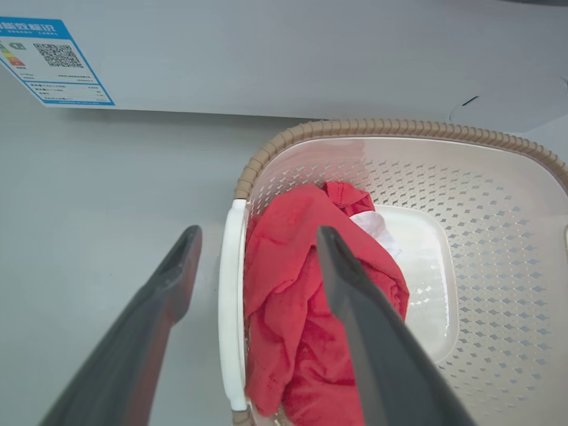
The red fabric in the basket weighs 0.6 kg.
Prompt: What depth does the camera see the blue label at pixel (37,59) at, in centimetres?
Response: 21.1 cm.

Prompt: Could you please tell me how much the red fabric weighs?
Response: 0.6 kg

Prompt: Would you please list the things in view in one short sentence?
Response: In view are a white basket with a tan rim, red fabric, a small white item, a blue and white label on a pale surface, and two dark gripper fingers.

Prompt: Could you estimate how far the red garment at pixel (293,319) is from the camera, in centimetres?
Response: 18.7 cm.

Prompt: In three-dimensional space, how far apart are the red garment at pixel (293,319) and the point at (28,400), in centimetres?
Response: 28.0 cm.

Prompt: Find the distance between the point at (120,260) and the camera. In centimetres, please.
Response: 29.6 cm.

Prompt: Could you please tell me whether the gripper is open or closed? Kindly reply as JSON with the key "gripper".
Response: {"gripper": "open"}

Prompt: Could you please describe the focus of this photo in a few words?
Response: Mostly sharp, with blurry gripper fingers.

